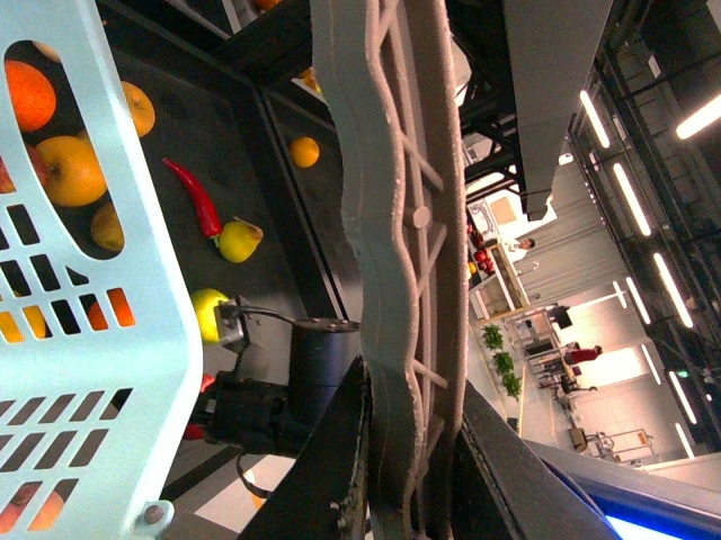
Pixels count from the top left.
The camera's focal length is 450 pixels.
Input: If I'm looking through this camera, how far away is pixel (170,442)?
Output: Around 21.5 centimeters
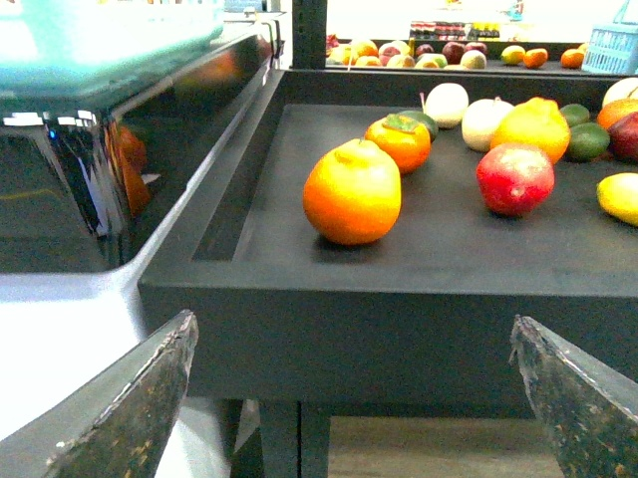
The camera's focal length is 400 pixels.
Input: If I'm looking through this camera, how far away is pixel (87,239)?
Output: Around 19.8 centimeters
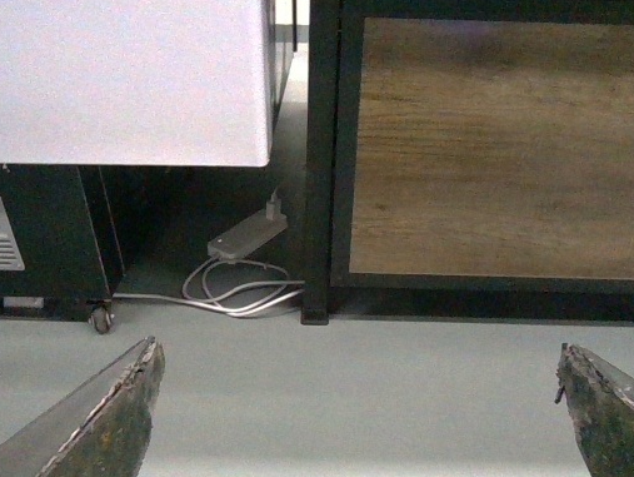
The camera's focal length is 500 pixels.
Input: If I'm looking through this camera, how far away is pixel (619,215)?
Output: Around 83.2 centimeters
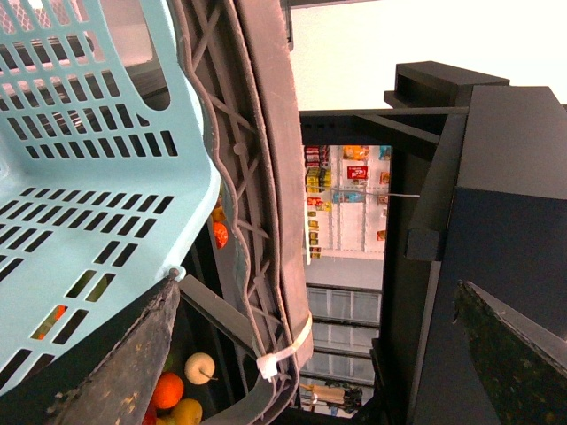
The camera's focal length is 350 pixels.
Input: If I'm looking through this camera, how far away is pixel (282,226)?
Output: Around 9.9 centimeters
